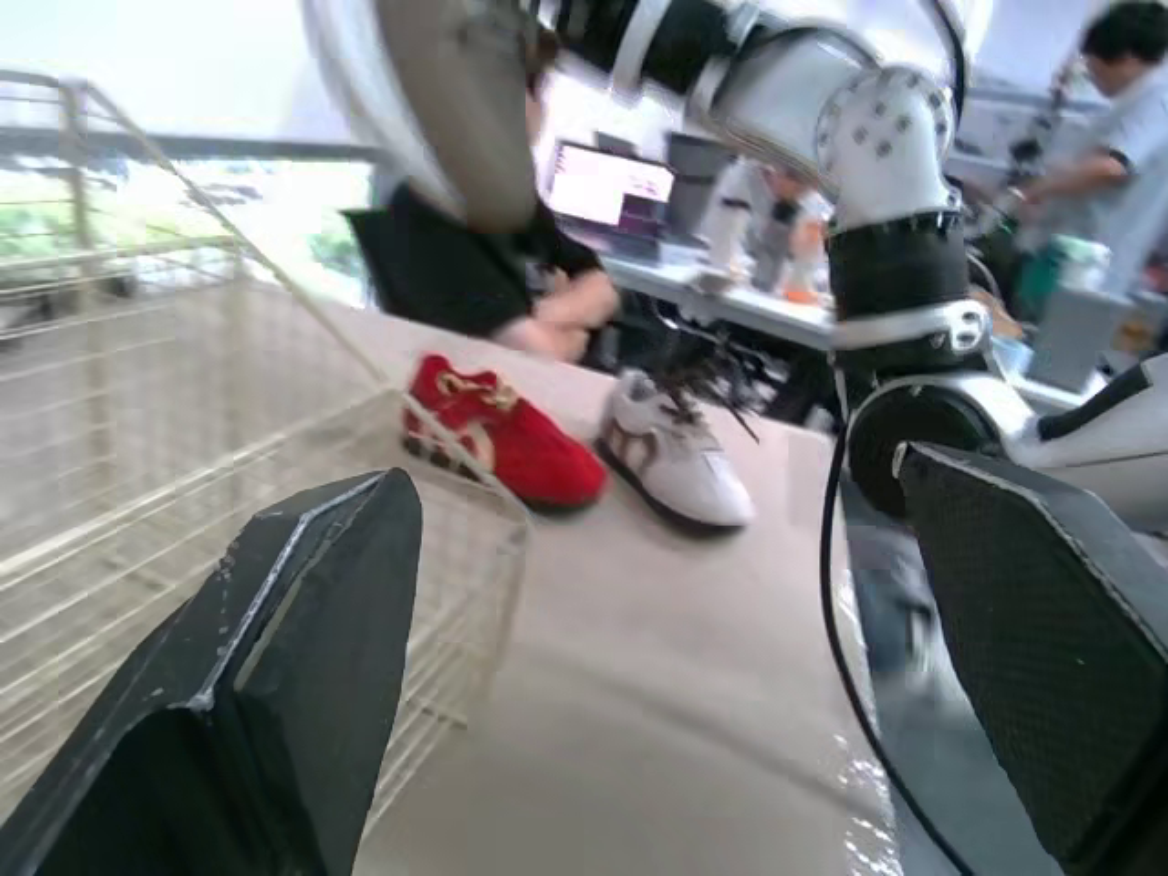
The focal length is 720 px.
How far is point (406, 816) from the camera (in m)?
0.25
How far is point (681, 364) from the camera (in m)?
0.55
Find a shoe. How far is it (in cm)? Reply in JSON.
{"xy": [654, 438], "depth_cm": 51.1}
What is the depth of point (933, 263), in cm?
29.0
